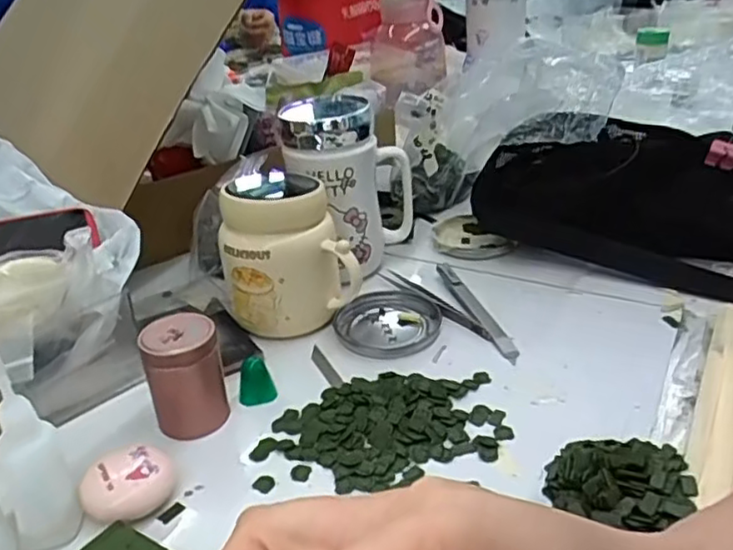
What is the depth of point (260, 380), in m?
0.427
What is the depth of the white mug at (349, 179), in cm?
55.7
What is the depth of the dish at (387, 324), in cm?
50.9
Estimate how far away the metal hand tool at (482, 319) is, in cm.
51.9
